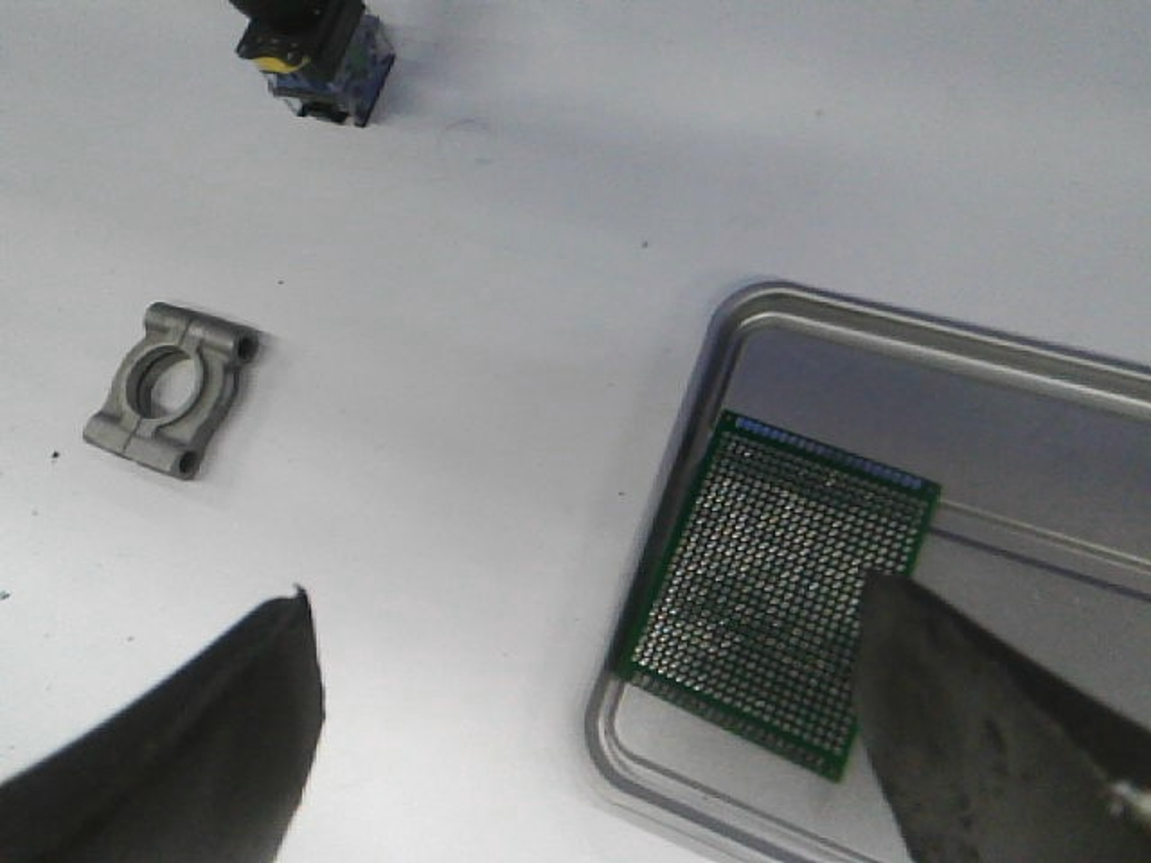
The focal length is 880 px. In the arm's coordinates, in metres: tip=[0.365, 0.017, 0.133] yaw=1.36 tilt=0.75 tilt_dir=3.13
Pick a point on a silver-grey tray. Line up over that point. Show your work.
Silver-grey tray: at (1029, 430)
Spot straight below the gripper: (683, 706)
Offset right in the image ≈ 0.096 m
Offset up in the image ≈ 0.067 m
Image right, in the arm's axes = (cos(yaw), sin(yaw)) = (cos(1.36), sin(1.36)) = (0.209, 0.978)
Image up, in the arm's axes = (-sin(yaw), cos(yaw)) = (-0.978, 0.209)
Move = offset right × image right + offset up × image up = 0.096 × (0.209, 0.978) + 0.067 × (-0.978, 0.209) = (-0.045, 0.108) m
Target = tip + move = (0.365, 0.017) + (-0.045, 0.108) = (0.320, 0.125) m
Distance to move = √((-0.045)² + 0.108²) = 0.117 m
Already lined up (within 0.02 m)? 0.117 ≥ 0.02, so no
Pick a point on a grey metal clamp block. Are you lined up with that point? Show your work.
Grey metal clamp block: at (130, 427)
Spot straight below the gripper: (683, 706)
Offset right in the image ≈ -0.169 m
Offset up in the image ≈ 0.090 m
Image right, in the arm's axes = (cos(yaw), sin(yaw)) = (cos(1.36), sin(1.36)) = (0.209, 0.978)
Image up, in the arm's axes = (-sin(yaw), cos(yaw)) = (-0.978, 0.209)
Move = offset right × image right + offset up × image up = -0.169 × (0.209, 0.978) + 0.090 × (-0.978, 0.209) = (-0.123, -0.146) m
Target = tip + move = (0.365, 0.017) + (-0.123, -0.146) = (0.242, -0.129) m
Distance to move = √((-0.123)² + (-0.146)²) = 0.191 m
Lined up (within 0.02 m)? 0.191 ≥ 0.02, so no
